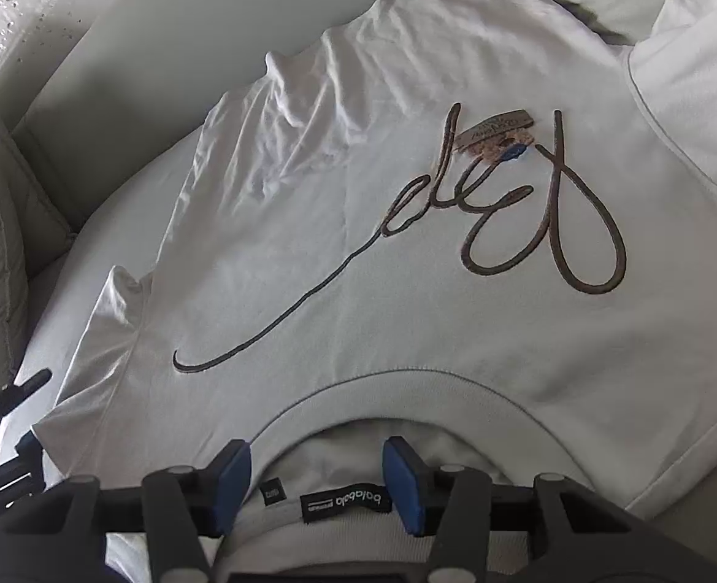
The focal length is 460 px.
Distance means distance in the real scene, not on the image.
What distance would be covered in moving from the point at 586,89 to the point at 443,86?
0.374ft

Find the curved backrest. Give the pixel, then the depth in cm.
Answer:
[189,40], 54.5 cm

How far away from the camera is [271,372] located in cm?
22.7

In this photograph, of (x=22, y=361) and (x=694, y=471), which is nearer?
(x=694, y=471)

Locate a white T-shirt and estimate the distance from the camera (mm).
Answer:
(373, 224), 263 mm

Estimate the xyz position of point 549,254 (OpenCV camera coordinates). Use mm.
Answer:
(81, -17, 182)

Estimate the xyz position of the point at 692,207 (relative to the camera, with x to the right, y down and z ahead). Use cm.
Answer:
(14.7, -4.1, 15.8)

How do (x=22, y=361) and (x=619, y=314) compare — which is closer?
(x=619, y=314)

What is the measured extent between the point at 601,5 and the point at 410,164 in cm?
20.8

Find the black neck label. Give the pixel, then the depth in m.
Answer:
[347,500], 0.158 m

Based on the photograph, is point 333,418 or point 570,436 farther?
point 333,418

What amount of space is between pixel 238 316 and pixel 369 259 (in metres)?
0.093

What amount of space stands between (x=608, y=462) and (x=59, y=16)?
3.216ft

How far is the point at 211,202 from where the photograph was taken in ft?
1.356

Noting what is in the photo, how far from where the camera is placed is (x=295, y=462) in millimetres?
184

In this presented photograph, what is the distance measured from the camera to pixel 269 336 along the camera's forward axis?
0.812ft

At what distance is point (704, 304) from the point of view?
134mm

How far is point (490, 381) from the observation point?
0.528ft

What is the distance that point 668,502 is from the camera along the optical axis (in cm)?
10.7

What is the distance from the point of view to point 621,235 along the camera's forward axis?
0.169 m
